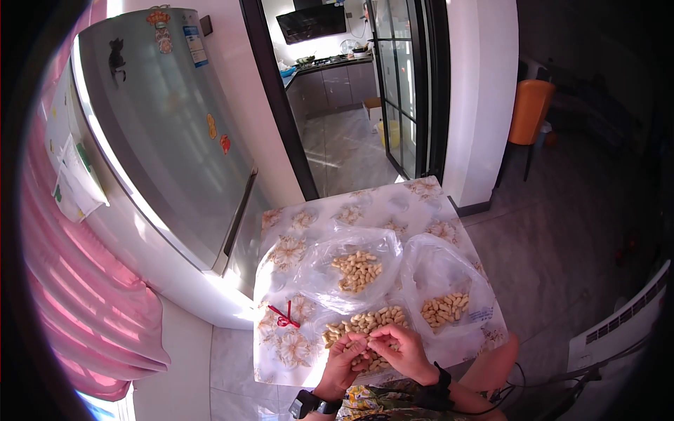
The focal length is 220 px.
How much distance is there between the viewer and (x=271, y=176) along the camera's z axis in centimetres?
100.7

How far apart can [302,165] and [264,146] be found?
20.5cm

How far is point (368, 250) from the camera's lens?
22.79 inches

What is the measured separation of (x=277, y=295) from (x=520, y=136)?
158.5 cm

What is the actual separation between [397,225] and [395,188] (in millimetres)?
164

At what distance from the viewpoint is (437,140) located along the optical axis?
3.306 ft

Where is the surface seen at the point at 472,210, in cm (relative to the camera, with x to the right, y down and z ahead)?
(79.2, 3.1, 122.3)

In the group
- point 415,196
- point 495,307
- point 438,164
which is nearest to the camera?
point 495,307

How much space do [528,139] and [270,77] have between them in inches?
62.58

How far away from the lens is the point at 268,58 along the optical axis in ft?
2.09

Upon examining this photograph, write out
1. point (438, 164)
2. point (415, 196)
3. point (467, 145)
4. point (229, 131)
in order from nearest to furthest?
point (415, 196) < point (229, 131) < point (467, 145) < point (438, 164)

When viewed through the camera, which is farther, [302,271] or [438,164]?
[438,164]

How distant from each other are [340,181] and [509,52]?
1.51 meters

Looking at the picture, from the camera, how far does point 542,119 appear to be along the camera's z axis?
96.1 centimetres

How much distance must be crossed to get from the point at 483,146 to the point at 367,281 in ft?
2.95

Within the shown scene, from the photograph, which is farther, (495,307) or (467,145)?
(467,145)

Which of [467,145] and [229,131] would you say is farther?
[467,145]

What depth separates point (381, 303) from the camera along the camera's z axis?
439 millimetres

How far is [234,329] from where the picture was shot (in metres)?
0.97

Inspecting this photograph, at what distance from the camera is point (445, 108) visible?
855 mm

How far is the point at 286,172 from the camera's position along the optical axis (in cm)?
101.0

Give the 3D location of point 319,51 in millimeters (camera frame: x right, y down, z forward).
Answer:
(-404, -2142, 2382)

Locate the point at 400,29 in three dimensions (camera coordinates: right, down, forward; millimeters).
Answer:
(703, -2415, 2125)
